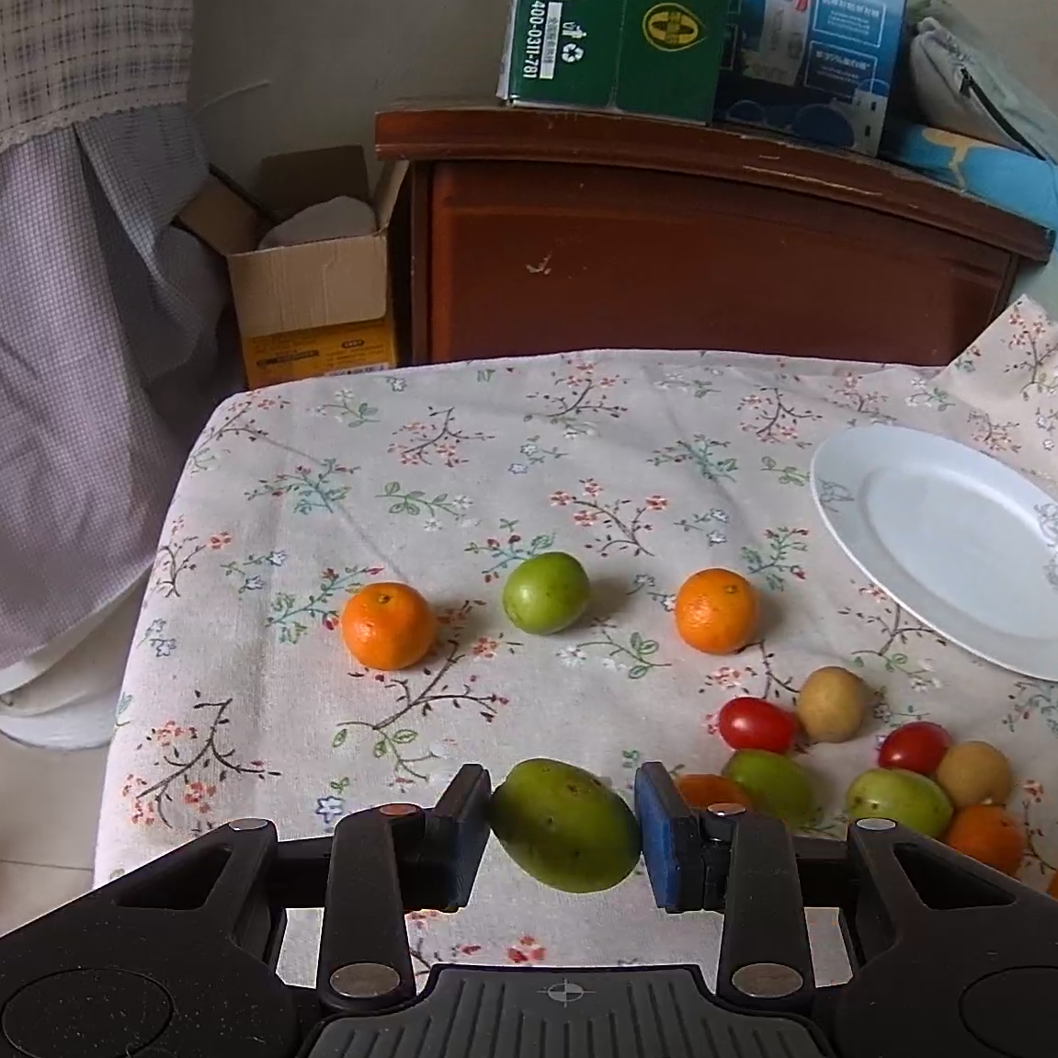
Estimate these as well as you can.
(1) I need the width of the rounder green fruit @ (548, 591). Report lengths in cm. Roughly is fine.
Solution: About 3 centimetres
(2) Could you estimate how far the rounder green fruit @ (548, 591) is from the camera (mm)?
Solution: About 246 millimetres
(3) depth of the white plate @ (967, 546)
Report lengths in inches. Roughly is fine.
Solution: About 13 inches
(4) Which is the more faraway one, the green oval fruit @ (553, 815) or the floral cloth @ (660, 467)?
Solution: The floral cloth
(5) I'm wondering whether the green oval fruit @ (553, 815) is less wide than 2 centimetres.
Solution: No
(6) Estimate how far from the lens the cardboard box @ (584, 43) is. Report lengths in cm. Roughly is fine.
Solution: About 27 centimetres
